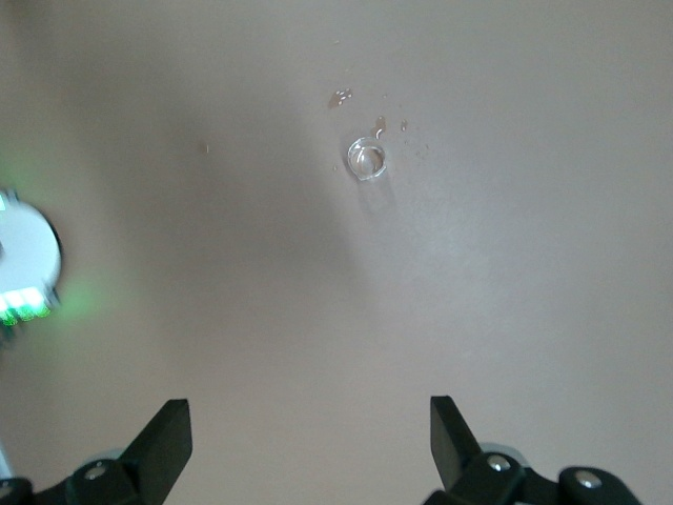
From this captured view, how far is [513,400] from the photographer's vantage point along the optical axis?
0.581 metres

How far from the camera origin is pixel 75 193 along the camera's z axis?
0.624 metres

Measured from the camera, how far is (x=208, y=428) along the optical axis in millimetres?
642

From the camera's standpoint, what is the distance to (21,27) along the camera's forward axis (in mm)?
605

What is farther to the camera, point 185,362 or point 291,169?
point 185,362

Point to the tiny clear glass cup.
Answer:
(367, 159)

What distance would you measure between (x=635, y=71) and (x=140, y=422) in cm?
87.7

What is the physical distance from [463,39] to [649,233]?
0.357 meters

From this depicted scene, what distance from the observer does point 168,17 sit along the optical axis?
22.76 inches

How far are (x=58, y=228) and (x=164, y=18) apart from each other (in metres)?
0.359

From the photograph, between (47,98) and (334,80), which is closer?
(334,80)

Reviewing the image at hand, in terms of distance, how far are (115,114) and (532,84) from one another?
0.594 metres

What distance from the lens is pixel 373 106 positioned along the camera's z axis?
1.835 ft

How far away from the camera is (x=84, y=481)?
0.325 feet

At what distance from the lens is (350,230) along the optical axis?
58.2 centimetres

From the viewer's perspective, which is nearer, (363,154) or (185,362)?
(363,154)

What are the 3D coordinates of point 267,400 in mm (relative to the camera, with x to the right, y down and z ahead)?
(-110, 225, 625)

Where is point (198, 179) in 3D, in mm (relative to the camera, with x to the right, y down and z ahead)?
(-208, -110, 599)
